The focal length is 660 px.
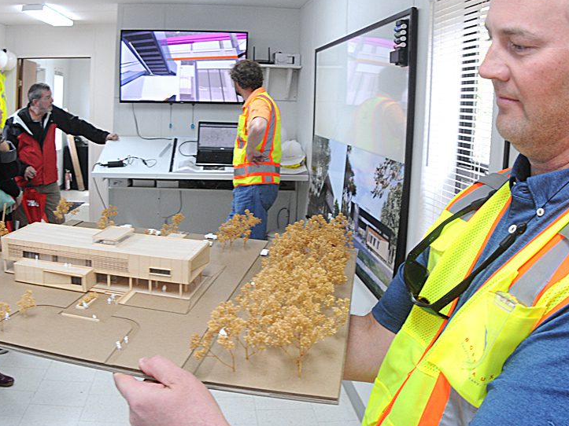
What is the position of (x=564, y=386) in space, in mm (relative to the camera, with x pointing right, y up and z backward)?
(332, -205, -786)

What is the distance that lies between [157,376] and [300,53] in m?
6.31

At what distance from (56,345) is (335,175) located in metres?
3.49

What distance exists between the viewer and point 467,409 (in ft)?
3.13

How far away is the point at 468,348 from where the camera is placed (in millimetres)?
932

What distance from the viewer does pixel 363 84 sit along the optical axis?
3.87m

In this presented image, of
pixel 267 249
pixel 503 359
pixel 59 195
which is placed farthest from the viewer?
pixel 59 195

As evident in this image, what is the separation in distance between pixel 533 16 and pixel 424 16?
2.10 metres

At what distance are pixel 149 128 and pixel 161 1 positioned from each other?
138cm

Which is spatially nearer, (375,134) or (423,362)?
(423,362)

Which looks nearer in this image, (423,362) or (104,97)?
(423,362)

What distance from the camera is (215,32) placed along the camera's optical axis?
7.07 meters

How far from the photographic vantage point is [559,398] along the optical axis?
2.58 feet

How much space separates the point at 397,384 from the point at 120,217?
18.8 feet

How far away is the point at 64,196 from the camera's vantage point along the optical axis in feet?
32.9

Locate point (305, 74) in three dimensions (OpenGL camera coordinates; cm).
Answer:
(21, 140, -667)

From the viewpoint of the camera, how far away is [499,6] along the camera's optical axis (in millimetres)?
967

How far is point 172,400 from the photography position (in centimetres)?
101

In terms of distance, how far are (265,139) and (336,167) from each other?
545 mm

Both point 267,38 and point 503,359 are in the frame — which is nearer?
point 503,359

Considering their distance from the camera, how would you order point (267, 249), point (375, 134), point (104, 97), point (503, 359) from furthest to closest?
point (104, 97), point (375, 134), point (267, 249), point (503, 359)

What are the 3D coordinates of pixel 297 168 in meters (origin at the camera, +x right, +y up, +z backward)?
(0.12, 0.43, -6.45)

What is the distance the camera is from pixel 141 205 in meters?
6.69
